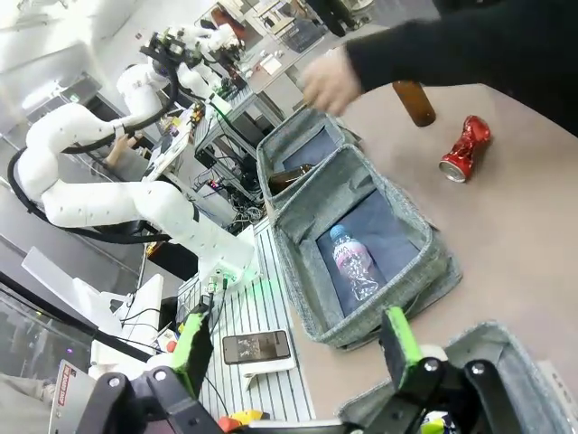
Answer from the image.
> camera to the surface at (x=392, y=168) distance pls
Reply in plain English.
62.4 centimetres, roughly.
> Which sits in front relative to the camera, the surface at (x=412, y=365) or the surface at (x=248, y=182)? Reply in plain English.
The surface at (x=412, y=365) is in front.
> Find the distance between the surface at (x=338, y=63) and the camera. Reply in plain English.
43.9 centimetres, roughly.
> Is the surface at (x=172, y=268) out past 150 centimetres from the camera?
Yes
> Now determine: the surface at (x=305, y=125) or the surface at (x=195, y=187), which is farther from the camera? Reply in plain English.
The surface at (x=195, y=187) is further.
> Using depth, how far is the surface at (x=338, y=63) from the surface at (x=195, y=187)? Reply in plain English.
210.0 centimetres or so.
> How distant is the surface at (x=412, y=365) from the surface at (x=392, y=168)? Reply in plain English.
Just about 57.4 centimetres.
